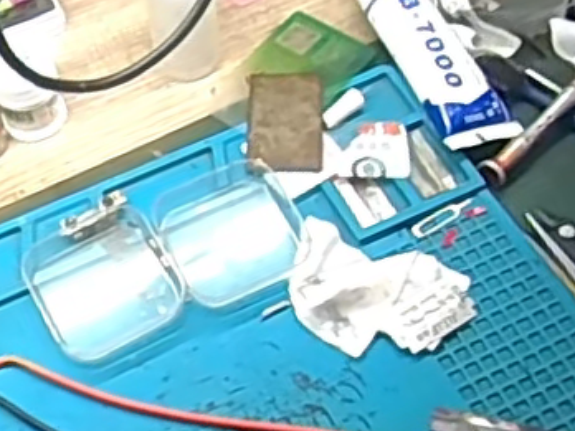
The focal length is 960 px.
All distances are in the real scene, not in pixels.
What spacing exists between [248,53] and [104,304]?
171 millimetres

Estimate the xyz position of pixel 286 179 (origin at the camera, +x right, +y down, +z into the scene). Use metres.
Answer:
(-0.001, -0.017, 0.470)

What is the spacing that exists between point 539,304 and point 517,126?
0.097 m

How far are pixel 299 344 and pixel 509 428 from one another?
0.093 m

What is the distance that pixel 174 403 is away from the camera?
410mm

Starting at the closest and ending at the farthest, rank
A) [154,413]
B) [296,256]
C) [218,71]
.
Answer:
1. [154,413]
2. [296,256]
3. [218,71]

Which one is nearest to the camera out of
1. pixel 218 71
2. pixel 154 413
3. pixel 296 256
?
pixel 154 413

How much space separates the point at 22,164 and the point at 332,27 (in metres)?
0.183

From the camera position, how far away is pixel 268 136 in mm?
483

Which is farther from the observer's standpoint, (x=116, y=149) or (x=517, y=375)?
(x=116, y=149)

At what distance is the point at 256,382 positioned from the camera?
1.367ft

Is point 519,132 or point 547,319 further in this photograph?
point 519,132

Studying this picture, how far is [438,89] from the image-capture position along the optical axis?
48.9 cm

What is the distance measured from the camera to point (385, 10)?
20.09 inches

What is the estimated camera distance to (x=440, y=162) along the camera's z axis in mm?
482

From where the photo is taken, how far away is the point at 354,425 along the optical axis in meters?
0.407

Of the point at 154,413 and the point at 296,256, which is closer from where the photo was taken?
the point at 154,413

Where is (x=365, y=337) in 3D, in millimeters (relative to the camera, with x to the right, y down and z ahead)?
(34, 54, 427)

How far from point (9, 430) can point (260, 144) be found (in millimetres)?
185

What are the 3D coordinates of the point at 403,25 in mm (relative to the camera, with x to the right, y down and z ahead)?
(58, -97, 505)

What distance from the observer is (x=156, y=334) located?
1.400ft

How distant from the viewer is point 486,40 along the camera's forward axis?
1.679ft

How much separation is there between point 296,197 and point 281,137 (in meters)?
0.034
